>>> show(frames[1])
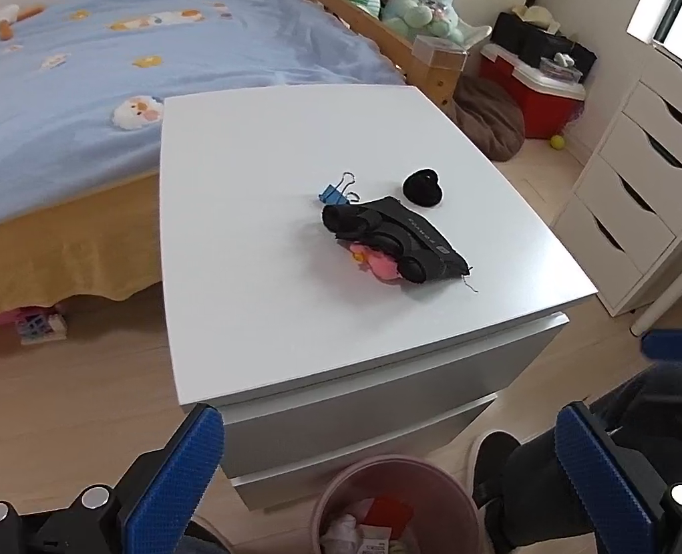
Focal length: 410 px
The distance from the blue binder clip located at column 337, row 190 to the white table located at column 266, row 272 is 0.11 m.
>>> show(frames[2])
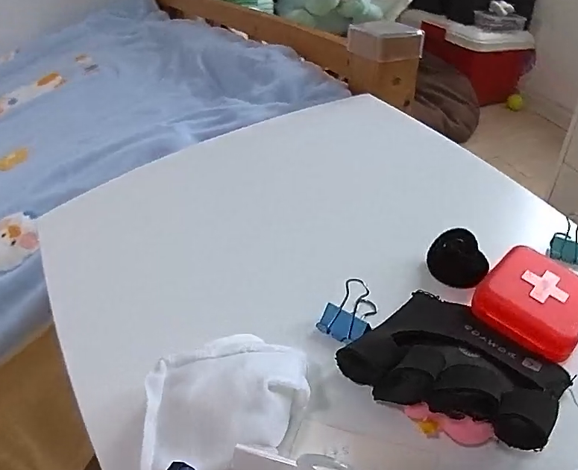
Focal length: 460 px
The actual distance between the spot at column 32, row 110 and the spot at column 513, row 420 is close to 0.96 m.
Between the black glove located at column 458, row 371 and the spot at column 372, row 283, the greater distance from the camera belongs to the spot at column 372, row 283.
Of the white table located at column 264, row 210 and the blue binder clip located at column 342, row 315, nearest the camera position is the blue binder clip.
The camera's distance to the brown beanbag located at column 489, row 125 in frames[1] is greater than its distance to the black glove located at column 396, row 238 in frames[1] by 1.12 m.
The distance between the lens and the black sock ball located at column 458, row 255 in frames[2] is 0.25 m.
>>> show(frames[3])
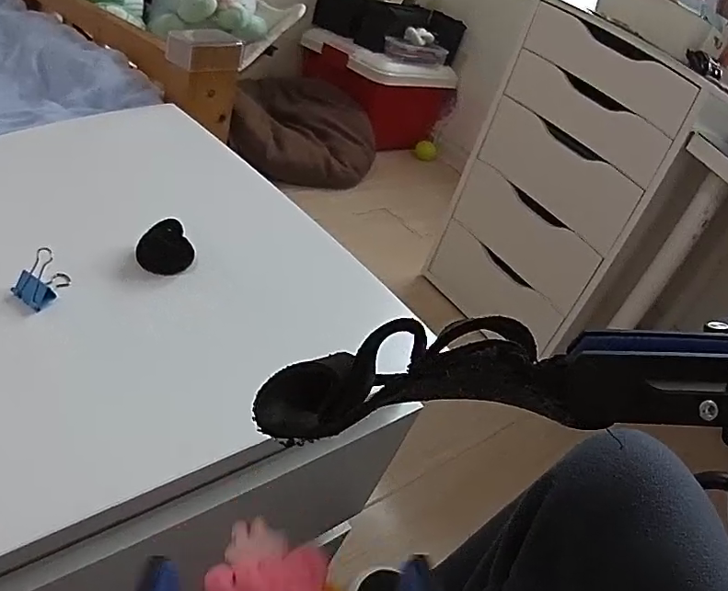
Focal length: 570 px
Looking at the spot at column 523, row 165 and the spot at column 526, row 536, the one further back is the spot at column 523, row 165.
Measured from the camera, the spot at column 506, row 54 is 1.60 m away.
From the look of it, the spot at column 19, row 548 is 0.18 m from the camera.
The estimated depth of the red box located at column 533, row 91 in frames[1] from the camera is 1.37 m.
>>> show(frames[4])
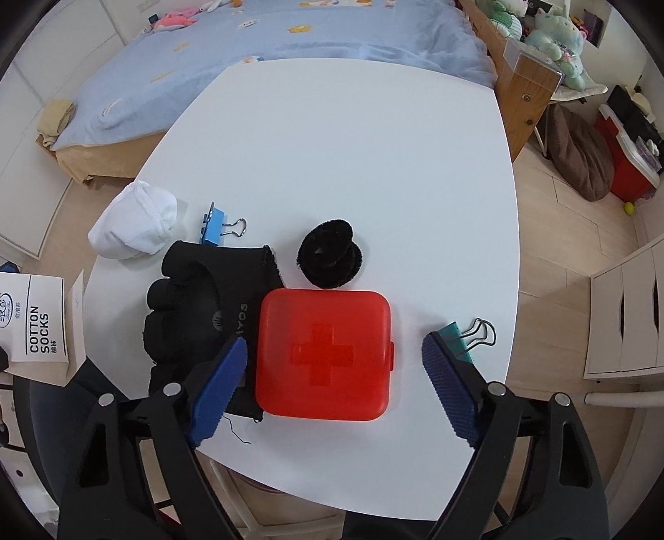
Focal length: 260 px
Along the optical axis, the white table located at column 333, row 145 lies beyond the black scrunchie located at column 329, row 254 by 0.05 m.
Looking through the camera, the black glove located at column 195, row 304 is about 0.13 m away.
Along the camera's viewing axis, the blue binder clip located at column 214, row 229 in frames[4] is 0.15 m out.
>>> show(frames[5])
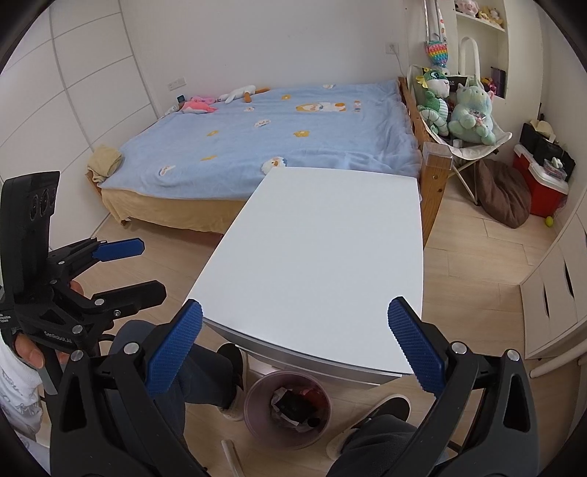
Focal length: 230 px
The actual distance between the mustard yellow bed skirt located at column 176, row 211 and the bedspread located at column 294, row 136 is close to 0.59 m.
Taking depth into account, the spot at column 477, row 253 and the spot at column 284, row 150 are 0.94 m apart.
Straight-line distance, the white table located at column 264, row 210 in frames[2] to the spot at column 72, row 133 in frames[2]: 0.50 m.
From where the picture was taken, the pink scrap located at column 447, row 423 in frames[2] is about 0.17 m away.
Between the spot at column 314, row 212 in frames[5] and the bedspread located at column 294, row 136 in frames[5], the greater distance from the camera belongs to the bedspread located at column 294, row 136 in frames[5].
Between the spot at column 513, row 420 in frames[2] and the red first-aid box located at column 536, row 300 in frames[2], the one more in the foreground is the spot at column 513, row 420 in frames[2].
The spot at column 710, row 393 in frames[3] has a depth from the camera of 0.12 m.
